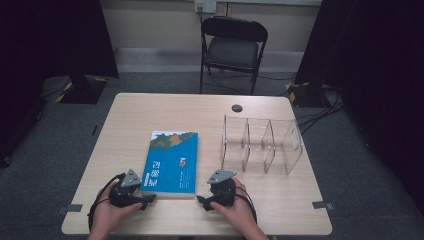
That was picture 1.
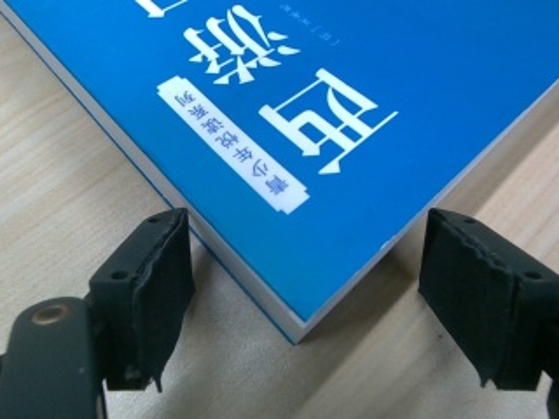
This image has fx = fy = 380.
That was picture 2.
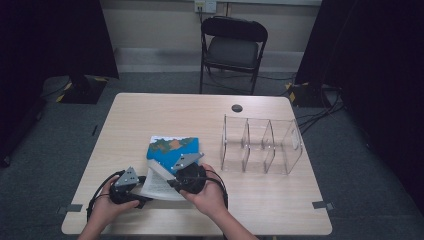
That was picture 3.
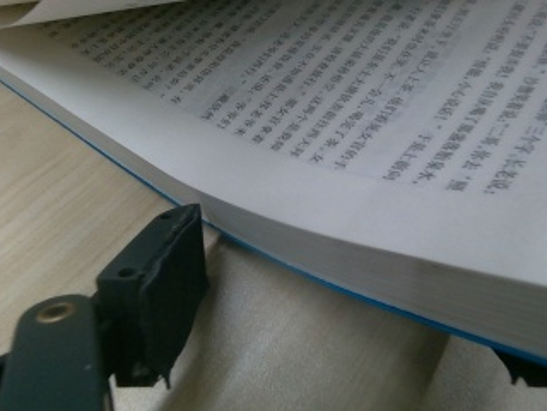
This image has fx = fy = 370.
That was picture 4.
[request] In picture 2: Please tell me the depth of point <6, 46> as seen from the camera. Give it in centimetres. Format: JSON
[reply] {"value_cm": 14.5}
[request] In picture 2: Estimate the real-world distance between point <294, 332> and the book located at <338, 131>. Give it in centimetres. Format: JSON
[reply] {"value_cm": 5.0}
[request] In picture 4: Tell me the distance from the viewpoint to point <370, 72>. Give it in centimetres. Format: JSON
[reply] {"value_cm": 10.8}
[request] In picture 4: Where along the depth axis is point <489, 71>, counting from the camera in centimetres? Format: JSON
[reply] {"value_cm": 9.7}
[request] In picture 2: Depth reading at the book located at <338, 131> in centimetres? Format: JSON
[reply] {"value_cm": 9.5}
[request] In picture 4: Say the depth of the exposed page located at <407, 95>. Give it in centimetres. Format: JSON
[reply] {"value_cm": 9.9}
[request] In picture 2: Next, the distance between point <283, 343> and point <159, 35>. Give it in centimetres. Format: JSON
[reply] {"value_cm": 9.5}
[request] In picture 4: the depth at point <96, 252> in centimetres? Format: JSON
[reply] {"value_cm": 11.4}
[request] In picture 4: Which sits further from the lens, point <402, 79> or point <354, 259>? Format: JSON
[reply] {"value": "point <402, 79>"}
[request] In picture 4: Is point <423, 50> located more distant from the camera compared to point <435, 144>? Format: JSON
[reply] {"value": true}
